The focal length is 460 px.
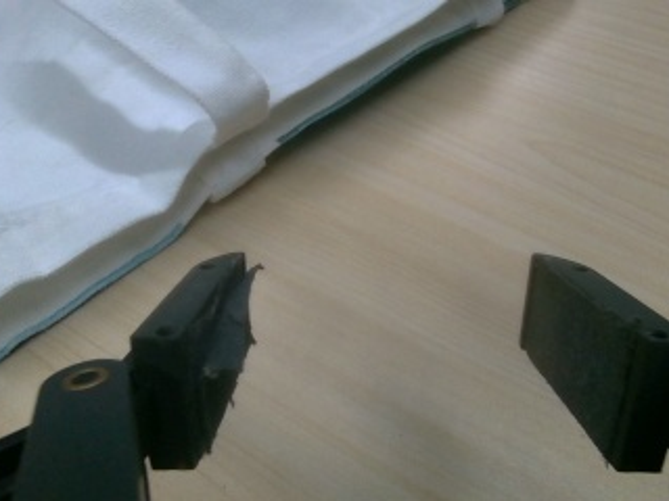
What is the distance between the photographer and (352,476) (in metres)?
0.126

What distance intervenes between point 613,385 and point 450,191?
126 mm

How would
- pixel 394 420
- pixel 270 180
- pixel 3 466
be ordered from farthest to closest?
pixel 270 180, pixel 394 420, pixel 3 466

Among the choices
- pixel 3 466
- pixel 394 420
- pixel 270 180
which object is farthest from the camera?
pixel 270 180

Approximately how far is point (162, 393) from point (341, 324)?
0.090 meters

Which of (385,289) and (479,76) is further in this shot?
(479,76)

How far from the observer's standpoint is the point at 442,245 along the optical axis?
17.2 cm

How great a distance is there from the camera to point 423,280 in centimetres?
16.3

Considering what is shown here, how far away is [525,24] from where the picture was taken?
0.267 m

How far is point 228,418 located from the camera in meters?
0.134

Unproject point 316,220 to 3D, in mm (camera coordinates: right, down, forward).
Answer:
(-7, -12, 177)

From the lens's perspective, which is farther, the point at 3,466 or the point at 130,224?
the point at 130,224

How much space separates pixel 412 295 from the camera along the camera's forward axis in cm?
16.0

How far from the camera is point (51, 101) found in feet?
0.652

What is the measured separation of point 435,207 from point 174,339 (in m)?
0.137

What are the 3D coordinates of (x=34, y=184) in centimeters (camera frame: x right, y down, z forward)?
(-11.7, -2.6, 17.9)

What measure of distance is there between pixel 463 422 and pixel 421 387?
0.052 feet

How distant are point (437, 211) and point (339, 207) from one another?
4.0cm

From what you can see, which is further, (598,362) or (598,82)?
(598,82)

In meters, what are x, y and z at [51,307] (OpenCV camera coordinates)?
(-0.095, 0.019, 0.153)

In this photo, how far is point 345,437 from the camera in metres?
0.132

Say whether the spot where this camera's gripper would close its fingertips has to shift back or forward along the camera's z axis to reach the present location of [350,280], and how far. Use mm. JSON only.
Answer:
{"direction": "forward", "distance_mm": 50}

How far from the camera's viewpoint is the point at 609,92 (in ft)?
0.760

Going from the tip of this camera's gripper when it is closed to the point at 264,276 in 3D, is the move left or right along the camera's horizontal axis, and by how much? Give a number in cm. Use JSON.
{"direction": "left", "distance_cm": 3.6}

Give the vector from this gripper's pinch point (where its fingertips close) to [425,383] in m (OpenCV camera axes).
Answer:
(0.017, 0.035, 0.030)

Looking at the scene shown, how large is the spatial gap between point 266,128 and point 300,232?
1.99 inches

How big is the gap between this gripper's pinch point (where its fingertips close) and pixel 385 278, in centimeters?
5.2
